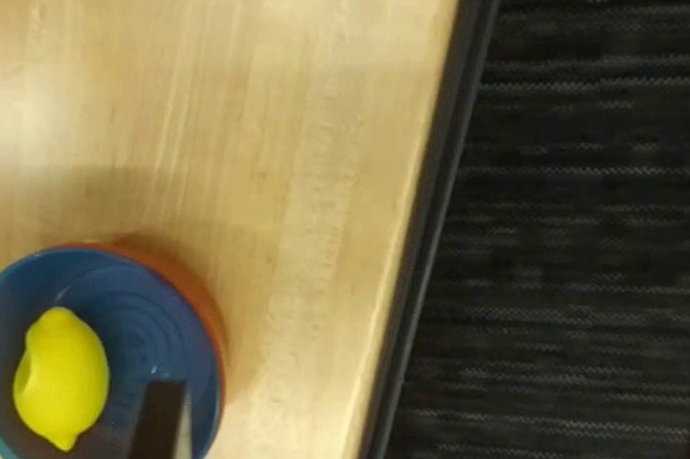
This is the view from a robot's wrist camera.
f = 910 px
Would the lemon go between two walls 20 millimeters apart?
=> no
From the camera, how far is the lemon, in mm? Number only.
=> 390
